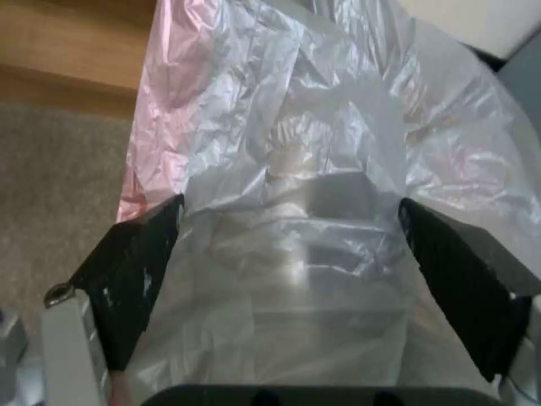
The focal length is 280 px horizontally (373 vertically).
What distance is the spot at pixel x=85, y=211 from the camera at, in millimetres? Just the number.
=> 363
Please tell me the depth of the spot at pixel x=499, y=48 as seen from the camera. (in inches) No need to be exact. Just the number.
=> 31
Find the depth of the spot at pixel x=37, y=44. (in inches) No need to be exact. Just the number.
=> 13
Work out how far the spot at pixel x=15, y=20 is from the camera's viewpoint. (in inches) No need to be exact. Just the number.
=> 13
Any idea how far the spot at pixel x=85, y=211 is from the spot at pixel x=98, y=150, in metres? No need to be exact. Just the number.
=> 0.07
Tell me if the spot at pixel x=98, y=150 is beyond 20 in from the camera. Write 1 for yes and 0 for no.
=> 0
